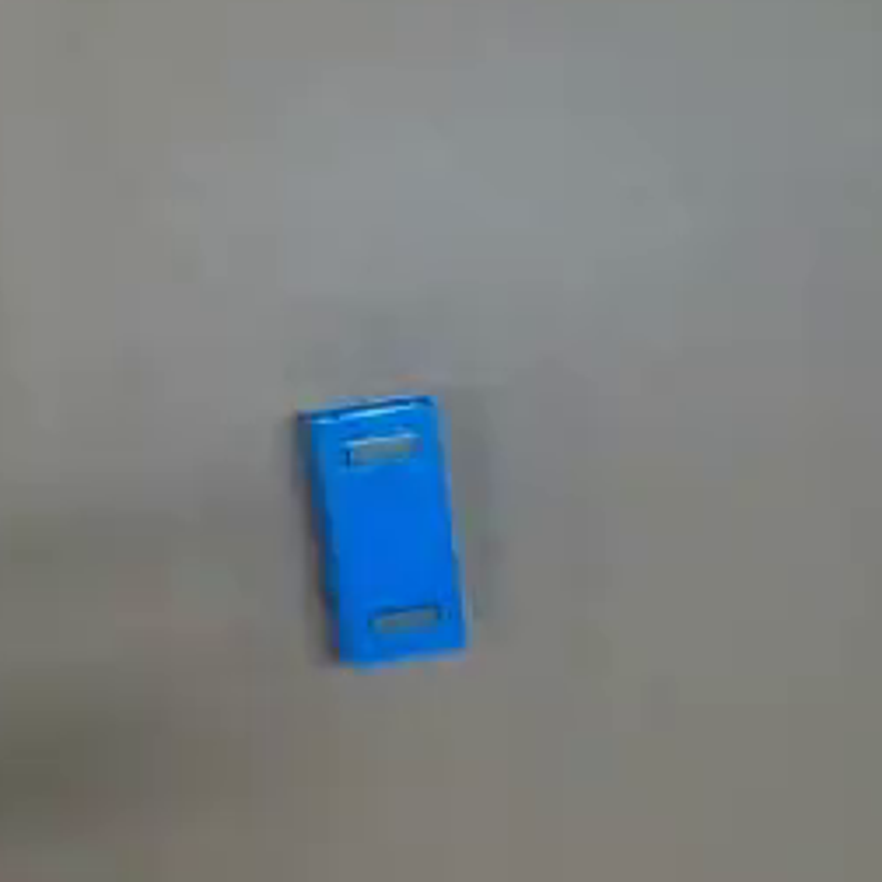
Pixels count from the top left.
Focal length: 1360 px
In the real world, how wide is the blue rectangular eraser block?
0.055 m.
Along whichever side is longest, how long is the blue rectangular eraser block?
0.108 m.
